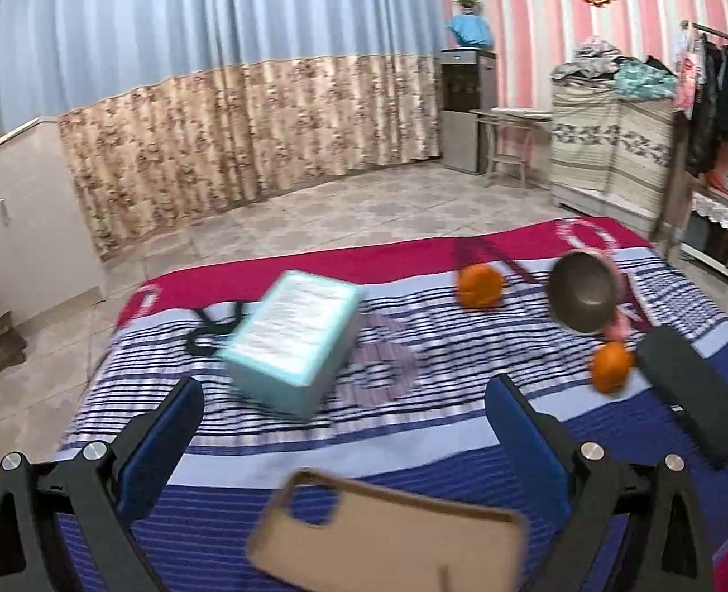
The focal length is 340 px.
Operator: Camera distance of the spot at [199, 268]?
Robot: 0.39 m
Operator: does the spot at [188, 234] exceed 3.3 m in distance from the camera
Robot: no
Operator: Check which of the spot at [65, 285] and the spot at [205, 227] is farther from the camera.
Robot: the spot at [205, 227]
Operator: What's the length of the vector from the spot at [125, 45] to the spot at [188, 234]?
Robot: 1.28 m
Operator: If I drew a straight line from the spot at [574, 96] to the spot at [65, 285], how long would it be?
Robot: 2.93 m
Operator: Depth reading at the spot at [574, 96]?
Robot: 1.46 m
